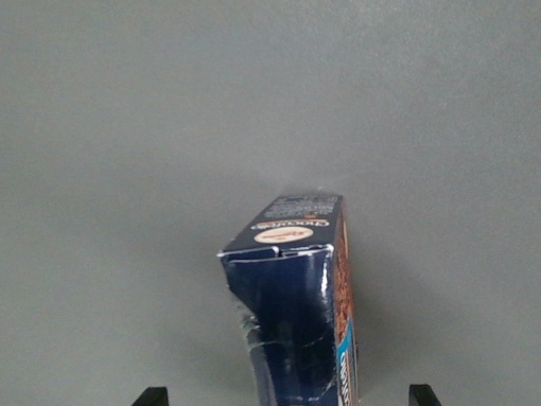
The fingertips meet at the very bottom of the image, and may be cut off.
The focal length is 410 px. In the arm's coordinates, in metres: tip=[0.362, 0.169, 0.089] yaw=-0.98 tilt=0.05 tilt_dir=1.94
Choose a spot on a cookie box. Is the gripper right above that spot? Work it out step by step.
Cookie box: at (302, 354)
Going straight down, the gripper lands at: (285, 386)
Error right in the picture ≈ 0.011 m
Error up in the picture ≈ 0.029 m
Picture right, in the arm's axes = (cos(yaw), sin(yaw)) = (cos(-0.98), sin(-0.98)) = (0.557, -0.830)
Picture up, in the arm's axes = (-sin(yaw), cos(yaw)) = (0.830, 0.557)
Move = error right × picture right + error up × picture up = 0.011 × (0.557, -0.830) + 0.029 × (0.830, 0.557) = (0.030, 0.007) m
Goal = tip + move = (0.362, 0.169) + (0.030, 0.007) = (0.392, 0.176) m
Length of the move = √(0.030² + 0.007²) = 0.031 m
Lined up (within 0.02 m)? 0.031 ≥ 0.02, so no
